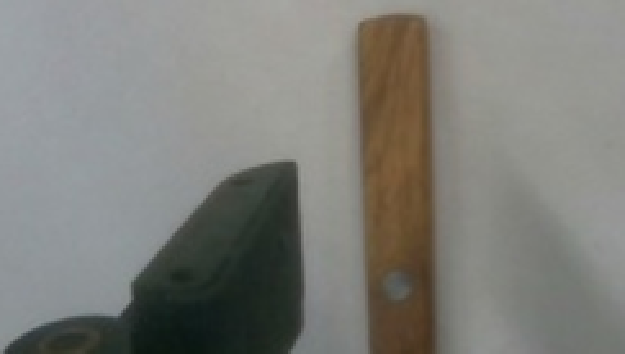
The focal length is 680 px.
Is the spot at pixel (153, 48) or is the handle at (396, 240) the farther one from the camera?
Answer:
the spot at pixel (153, 48)
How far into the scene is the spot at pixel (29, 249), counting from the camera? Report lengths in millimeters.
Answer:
around 178 millimeters
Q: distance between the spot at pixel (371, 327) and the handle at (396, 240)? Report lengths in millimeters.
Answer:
around 19 millimeters
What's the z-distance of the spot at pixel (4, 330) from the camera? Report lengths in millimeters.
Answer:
around 176 millimeters
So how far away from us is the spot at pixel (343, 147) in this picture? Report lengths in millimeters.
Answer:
around 161 millimeters
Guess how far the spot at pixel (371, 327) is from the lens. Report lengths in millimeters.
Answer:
around 142 millimeters
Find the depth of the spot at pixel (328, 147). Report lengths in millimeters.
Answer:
around 162 millimeters
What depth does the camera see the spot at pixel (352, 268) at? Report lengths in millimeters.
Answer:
around 156 millimeters
